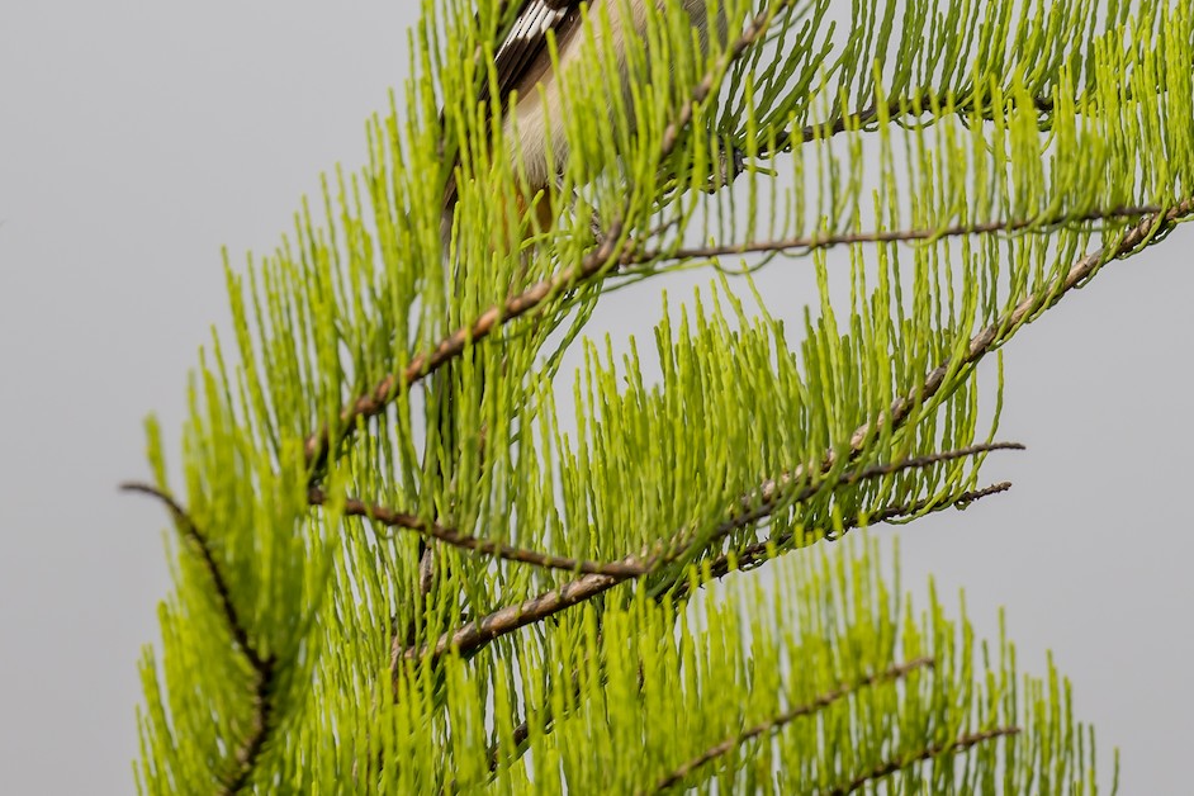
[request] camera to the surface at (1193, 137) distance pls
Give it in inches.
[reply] Looks like 29.2 in.
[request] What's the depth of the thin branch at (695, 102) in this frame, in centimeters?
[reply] Around 67.7 cm.
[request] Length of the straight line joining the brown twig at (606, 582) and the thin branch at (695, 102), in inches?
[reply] I get 5.5 in.
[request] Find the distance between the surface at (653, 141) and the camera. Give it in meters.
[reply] Roughly 0.668 m from the viewpoint.
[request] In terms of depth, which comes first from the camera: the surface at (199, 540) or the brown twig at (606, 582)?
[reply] The nearer one is the surface at (199, 540).
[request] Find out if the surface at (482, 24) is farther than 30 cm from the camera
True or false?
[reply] true
